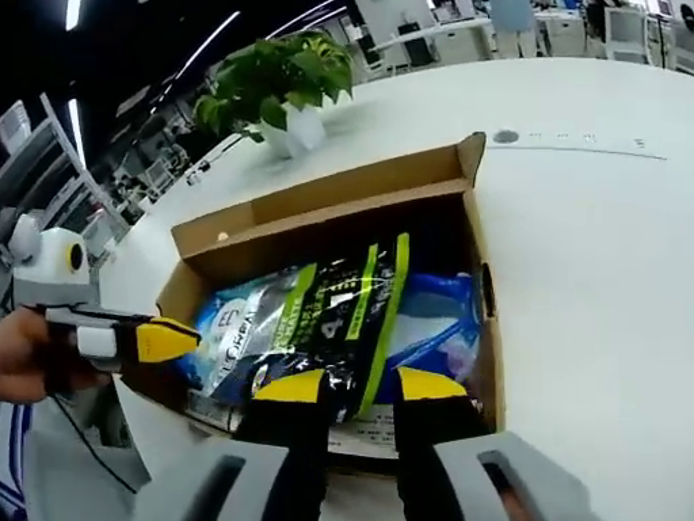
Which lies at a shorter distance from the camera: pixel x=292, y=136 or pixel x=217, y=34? pixel x=292, y=136
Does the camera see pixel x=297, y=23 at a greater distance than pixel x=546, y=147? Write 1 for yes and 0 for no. 1
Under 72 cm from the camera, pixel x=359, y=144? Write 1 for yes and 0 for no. 1
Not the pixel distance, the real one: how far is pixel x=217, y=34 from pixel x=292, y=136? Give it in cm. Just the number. 566.7
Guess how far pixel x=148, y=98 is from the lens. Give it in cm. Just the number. 400.4
